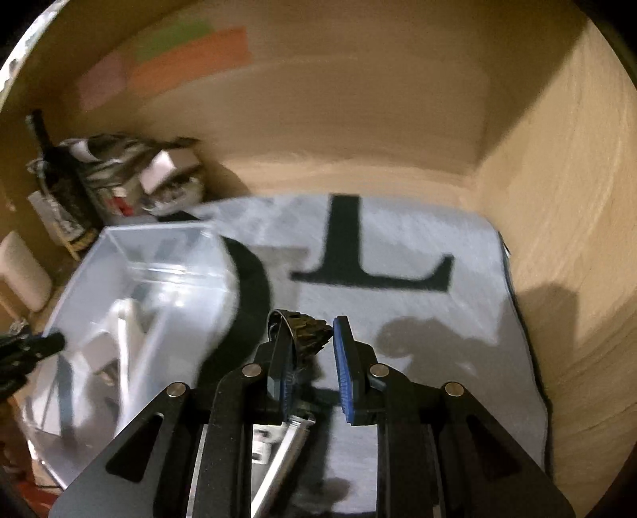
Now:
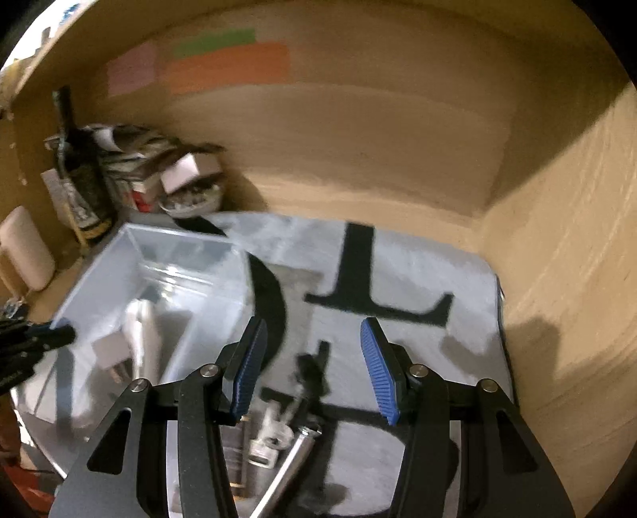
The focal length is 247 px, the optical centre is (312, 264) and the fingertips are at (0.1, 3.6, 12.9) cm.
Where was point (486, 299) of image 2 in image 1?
[490, 256]
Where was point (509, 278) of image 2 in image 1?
[512, 231]
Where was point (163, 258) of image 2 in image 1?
[149, 257]
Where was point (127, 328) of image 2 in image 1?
[112, 328]
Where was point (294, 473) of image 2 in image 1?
[288, 468]
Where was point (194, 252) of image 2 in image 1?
[178, 247]
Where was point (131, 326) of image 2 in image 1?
[116, 326]
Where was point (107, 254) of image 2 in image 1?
[90, 259]
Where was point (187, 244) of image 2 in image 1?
[170, 240]
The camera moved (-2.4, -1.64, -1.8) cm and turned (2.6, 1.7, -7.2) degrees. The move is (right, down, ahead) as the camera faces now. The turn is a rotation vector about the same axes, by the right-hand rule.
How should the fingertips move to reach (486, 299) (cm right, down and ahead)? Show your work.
Match in image 1: (490, 256)
Lens distortion: too large to triangulate
Depth by eye ≈ 24.6 cm
Right of the camera ≈ 21.6 cm
Down from the camera ≈ 4.3 cm
Offset = (right, down, depth) - fingertips = (21.6, 4.3, 24.6) - (0.1, 3.6, 12.9) = (21.5, 0.7, 11.7) cm
Between the fingers? no
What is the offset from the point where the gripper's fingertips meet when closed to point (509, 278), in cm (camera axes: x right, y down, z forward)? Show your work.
Match in image 1: (512, 231)
Lens distortion: too large to triangulate
Depth by eye ≈ 23.2 cm
Right of the camera ≈ 24.5 cm
Down from the camera ≈ 1.8 cm
Offset = (right, down, depth) - fingertips = (24.5, 1.8, 23.2) - (0.1, 3.6, 12.9) = (24.4, -1.8, 10.3) cm
Between the fingers? no
